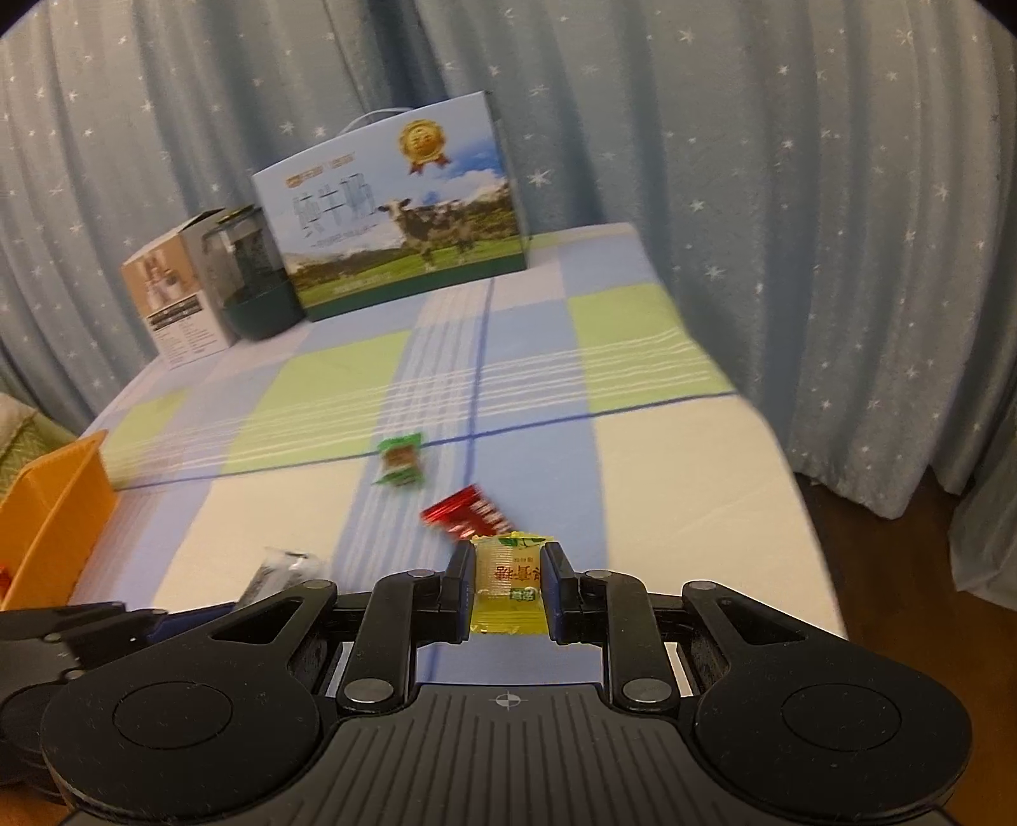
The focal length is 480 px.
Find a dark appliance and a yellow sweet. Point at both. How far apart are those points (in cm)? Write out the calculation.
Dark appliance: at (255, 278), depth ≈ 49.8 cm
Yellow sweet: at (509, 587), depth ≈ 12.7 cm
Difference across the image ≈ 38.8 cm
Depth difference = 49.8 − 12.7 = 37.1 cm
Distance = √(difference across the image² + depth difference²) = √(38.8² + 37.1²) = 53.7 cm
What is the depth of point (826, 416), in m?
0.886
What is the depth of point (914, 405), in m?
0.709
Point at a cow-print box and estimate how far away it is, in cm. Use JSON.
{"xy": [405, 203], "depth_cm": 44.2}
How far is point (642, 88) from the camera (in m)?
0.492
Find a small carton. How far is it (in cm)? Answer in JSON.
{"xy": [173, 293], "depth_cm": 50.1}
